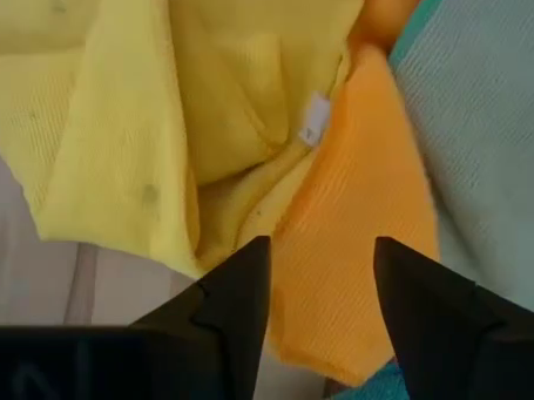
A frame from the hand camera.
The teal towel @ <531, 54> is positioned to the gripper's right.
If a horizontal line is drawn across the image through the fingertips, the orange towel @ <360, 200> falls above it.
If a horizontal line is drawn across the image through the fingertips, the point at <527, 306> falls below it.
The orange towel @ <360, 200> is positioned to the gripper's right.
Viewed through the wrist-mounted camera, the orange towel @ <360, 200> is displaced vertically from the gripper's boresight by 0.2 inches up.
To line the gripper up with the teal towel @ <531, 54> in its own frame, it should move 3.1 inches right and 2.2 inches up.
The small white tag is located 3.1 inches from the end effector's fingertips.
